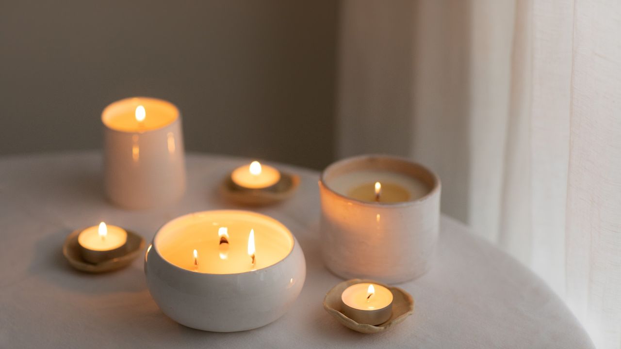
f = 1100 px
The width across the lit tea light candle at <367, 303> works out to 4 cm.
